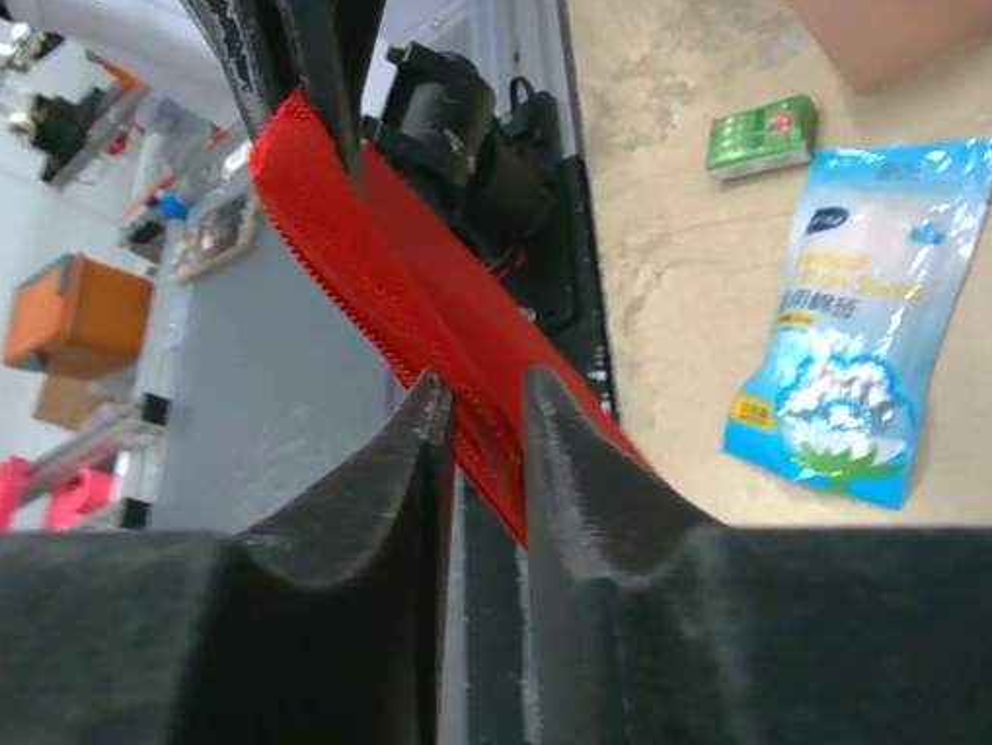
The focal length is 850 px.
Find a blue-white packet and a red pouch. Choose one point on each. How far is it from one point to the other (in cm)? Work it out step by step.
Blue-white packet: pixel (829, 404), depth ≈ 37.8 cm
Red pouch: pixel (398, 272), depth ≈ 14.4 cm
Offset in the image plane ≈ 17.4 cm
Depth offset = 37.8 − 14.4 = 23.4 cm
Total distance = √(offset in the image plane² + depth offset²) = √(17.4² + 23.4²) = 29.2 cm
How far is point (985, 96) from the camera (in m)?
0.402
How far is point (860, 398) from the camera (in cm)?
37.1
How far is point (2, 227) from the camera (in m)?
2.539
